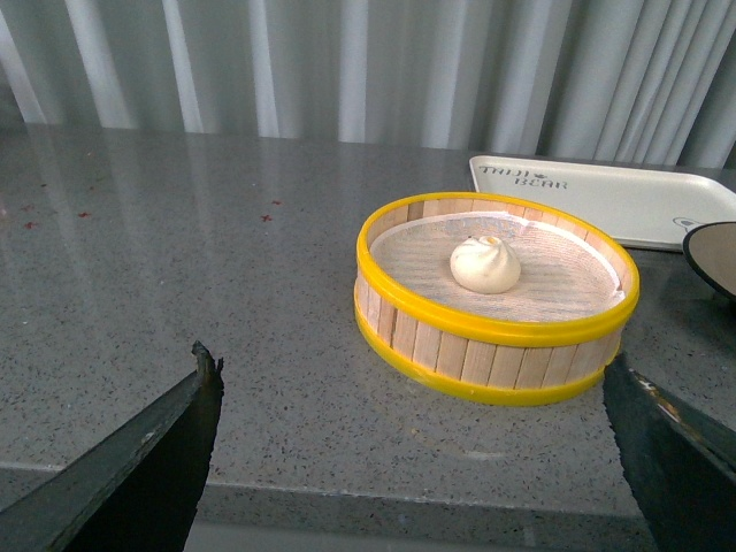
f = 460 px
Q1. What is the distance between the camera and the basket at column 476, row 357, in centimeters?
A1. 29.4 cm

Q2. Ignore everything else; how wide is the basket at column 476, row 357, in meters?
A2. 0.185 m

